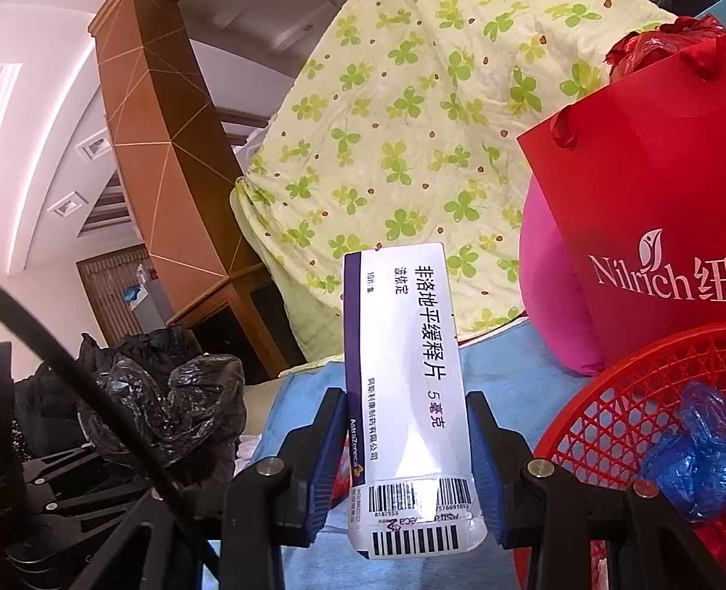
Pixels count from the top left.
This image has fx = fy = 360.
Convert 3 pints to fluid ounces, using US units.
Three US pints equal 48 US fluid ounces.
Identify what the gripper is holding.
A white medicine box.
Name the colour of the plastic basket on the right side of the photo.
The plastic basket is red.
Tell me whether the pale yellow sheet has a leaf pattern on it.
Yes, it does.
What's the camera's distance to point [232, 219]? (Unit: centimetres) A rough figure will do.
133 cm
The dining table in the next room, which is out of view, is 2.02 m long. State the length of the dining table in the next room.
The dining table is 2.02 m long.
